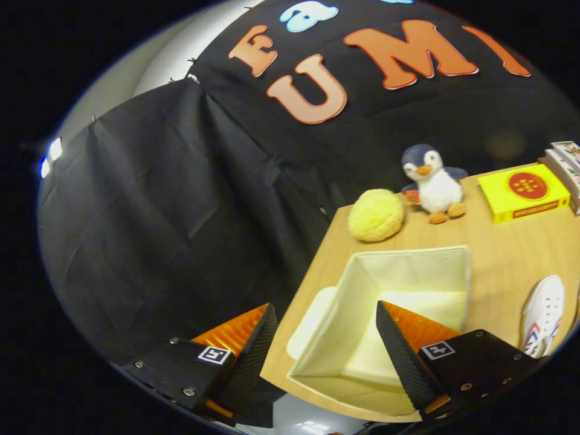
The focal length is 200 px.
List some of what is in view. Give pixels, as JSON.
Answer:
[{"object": "counter", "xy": [510, 254]}]

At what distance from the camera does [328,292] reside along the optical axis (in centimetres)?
48.6

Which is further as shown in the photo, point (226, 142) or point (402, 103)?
point (226, 142)

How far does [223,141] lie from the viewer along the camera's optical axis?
2.839ft

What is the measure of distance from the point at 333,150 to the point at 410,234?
20.80 inches

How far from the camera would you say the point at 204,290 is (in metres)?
0.72

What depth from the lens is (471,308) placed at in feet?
0.65

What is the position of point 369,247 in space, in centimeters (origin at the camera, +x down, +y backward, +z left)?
(9.9, -53.0, -22.6)

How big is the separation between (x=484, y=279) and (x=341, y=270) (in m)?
0.38

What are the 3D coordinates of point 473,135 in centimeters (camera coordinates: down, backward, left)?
(-32.6, -37.6, -57.4)

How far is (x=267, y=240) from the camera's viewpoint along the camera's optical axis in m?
1.02

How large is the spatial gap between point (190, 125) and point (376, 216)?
3.042 feet

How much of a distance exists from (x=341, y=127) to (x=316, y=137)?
0.13 m

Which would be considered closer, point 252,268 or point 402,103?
point 402,103

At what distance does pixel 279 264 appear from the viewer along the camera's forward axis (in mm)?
998

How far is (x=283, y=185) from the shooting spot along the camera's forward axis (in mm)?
1005

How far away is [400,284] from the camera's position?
304 mm
